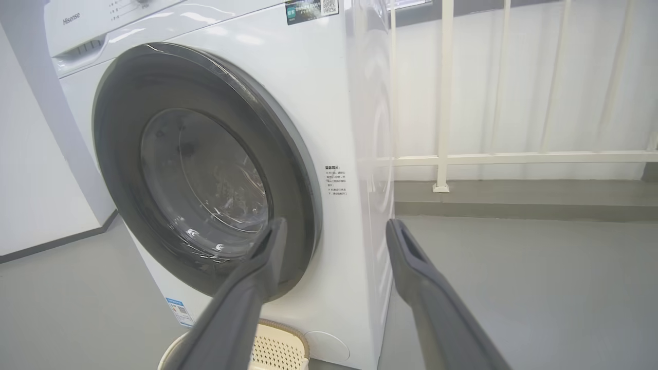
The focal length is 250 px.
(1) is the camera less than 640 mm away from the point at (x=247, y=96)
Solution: Yes
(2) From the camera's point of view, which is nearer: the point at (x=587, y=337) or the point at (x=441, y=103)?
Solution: The point at (x=587, y=337)
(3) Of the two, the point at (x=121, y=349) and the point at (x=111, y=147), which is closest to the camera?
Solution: The point at (x=111, y=147)
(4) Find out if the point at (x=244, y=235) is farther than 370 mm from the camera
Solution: Yes
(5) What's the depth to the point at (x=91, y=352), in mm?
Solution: About 674 mm
